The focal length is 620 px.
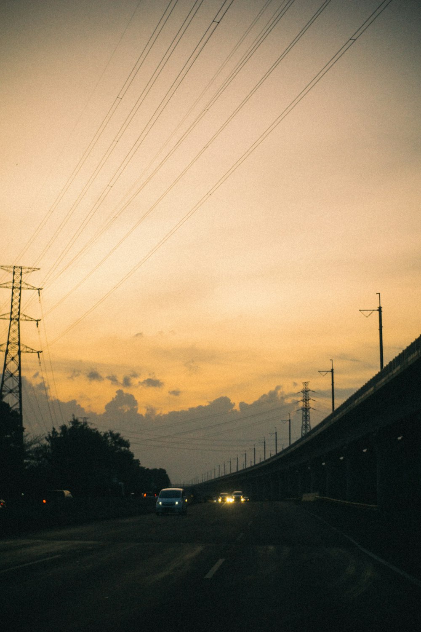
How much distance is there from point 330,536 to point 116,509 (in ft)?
89.1

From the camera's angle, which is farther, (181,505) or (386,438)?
(386,438)

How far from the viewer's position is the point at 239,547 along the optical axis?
18453 millimetres

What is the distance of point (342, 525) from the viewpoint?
28969 millimetres

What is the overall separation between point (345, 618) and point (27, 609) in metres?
4.64

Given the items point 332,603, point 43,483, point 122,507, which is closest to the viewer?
point 332,603

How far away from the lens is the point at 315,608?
9320 millimetres

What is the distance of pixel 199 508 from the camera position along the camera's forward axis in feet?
193

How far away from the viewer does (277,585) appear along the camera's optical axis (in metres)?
11.4

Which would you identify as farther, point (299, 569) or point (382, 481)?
point (382, 481)

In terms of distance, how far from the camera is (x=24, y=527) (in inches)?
1142

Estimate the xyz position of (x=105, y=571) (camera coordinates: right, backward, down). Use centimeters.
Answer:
(-225, -1331, 549)

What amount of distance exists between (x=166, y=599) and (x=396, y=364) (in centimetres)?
2588

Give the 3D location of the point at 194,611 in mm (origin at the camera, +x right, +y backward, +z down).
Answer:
(-238, -9078, 4331)

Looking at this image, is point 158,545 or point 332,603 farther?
point 158,545

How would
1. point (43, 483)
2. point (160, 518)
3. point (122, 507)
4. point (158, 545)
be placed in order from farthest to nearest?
point (43, 483) > point (122, 507) > point (160, 518) > point (158, 545)

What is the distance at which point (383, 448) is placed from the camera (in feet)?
165

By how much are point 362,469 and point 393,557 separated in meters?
64.5

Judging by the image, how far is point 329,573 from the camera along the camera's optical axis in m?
13.0

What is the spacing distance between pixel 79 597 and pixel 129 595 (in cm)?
81

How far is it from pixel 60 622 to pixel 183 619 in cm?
166

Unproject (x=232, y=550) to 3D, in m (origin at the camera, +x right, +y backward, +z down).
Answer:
(0.63, -17.52, 6.64)

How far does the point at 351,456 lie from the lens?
70.3 meters
